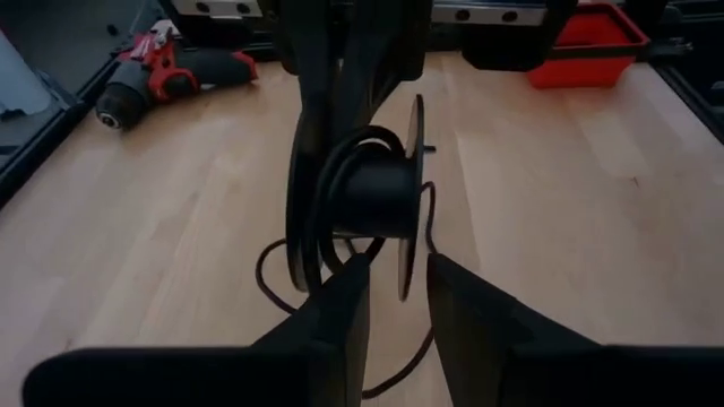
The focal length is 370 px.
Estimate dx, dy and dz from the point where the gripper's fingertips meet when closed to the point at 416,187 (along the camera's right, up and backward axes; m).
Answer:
(0.007, 0.025, -0.010)

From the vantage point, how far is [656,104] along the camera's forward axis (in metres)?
0.39

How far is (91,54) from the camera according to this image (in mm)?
2342

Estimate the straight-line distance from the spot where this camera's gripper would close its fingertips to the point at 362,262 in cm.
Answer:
1.8

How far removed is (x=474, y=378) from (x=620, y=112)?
1.396 feet

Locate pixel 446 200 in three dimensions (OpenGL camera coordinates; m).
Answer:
(0.074, 0.005, -0.330)

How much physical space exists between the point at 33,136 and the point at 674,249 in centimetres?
65.2

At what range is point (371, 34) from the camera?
0.469 ft

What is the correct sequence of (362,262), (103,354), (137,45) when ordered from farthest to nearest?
1. (137,45)
2. (362,262)
3. (103,354)

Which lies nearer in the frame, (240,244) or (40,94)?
(240,244)

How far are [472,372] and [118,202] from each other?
1.304ft

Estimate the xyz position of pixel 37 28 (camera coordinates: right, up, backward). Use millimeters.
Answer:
(-2412, 1315, -2682)

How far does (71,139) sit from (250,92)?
0.730 feet

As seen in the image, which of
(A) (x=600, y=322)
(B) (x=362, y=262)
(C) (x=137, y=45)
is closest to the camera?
(B) (x=362, y=262)

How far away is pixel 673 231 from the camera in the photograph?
28.8 cm

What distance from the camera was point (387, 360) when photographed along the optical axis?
0.799ft

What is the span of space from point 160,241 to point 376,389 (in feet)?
0.76

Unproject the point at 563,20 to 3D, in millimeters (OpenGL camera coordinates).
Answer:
(86, 80, -155)

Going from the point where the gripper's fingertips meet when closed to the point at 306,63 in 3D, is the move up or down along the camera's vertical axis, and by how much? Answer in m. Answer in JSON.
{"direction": "up", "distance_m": 0.074}

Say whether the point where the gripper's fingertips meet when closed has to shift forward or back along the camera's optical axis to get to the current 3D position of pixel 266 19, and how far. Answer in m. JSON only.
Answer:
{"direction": "forward", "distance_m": 0.059}

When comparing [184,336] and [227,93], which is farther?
[227,93]

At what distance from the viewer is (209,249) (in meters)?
0.32

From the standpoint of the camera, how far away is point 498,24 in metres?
0.17

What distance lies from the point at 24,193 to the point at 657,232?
0.60 metres

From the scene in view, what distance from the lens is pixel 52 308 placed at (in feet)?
0.95

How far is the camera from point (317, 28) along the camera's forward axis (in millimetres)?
142

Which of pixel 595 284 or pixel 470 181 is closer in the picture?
pixel 595 284
